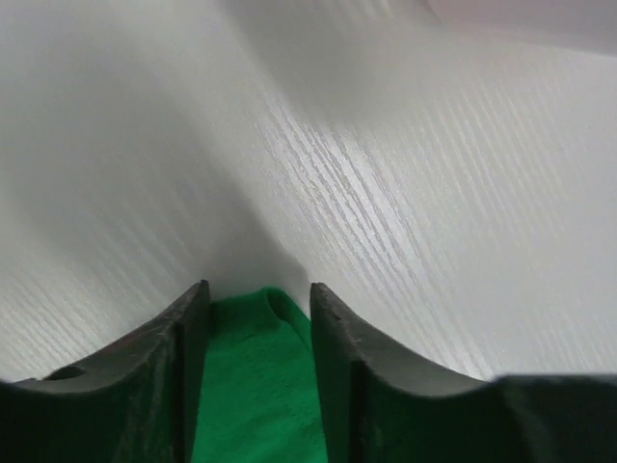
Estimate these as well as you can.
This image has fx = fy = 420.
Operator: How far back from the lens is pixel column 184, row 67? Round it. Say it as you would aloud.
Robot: thirteen centimetres
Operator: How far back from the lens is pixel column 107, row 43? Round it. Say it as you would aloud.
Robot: twelve centimetres
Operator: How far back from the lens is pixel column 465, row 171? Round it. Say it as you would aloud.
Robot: sixteen centimetres
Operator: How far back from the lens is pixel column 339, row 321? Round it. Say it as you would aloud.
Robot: eleven centimetres
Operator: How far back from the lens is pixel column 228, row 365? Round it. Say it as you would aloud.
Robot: fifteen centimetres
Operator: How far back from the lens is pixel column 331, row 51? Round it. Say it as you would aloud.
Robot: fourteen centimetres
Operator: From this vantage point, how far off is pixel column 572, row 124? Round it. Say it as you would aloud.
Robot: sixteen centimetres
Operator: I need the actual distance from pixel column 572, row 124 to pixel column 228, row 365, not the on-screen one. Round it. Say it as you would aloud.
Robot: sixteen centimetres
